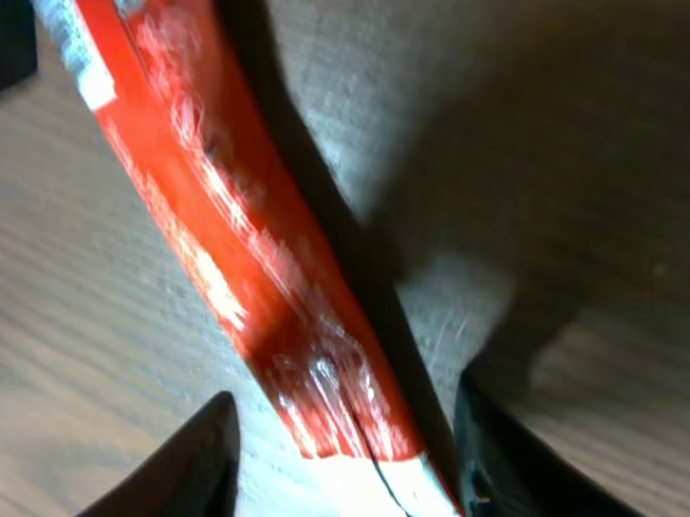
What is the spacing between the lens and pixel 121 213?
98 millimetres

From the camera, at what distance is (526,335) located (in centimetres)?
8.6

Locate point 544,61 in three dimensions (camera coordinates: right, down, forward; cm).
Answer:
(2.8, -2.8, 6.6)

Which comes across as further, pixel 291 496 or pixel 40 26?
pixel 291 496

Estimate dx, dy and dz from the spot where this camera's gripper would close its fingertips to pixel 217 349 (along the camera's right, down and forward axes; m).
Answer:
(-0.028, -0.013, 0.013)

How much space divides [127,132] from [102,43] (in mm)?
14

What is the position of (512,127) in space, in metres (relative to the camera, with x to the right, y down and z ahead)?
(0.025, -0.020, 0.071)

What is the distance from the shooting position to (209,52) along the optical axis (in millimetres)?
72

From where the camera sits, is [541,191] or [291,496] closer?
[541,191]

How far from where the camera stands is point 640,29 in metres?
0.062

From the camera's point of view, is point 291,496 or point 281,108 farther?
point 291,496

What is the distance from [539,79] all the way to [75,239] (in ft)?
0.325

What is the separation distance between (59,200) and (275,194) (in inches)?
2.15

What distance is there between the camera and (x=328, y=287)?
8.5 centimetres

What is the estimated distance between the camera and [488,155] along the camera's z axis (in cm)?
7.4

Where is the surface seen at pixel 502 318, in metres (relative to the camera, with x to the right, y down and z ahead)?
(0.029, 0.011, 0.086)

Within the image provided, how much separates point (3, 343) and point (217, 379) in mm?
68

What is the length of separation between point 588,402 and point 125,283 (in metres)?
0.101

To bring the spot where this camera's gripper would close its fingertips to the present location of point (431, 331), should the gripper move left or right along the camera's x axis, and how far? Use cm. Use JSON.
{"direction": "right", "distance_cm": 1.9}

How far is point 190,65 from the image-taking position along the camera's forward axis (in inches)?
2.80

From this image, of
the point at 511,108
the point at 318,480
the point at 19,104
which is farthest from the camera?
the point at 318,480

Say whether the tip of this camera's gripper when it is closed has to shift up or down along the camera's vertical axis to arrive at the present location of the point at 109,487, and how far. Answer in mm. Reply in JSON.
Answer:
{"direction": "down", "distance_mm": 39}

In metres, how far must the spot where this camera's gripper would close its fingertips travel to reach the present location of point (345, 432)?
0.004

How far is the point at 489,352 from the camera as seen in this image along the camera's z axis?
89mm

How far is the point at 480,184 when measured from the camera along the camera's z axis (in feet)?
0.250

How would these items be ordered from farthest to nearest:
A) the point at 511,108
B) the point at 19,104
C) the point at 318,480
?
the point at 318,480, the point at 19,104, the point at 511,108

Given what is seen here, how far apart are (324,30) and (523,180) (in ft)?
0.128
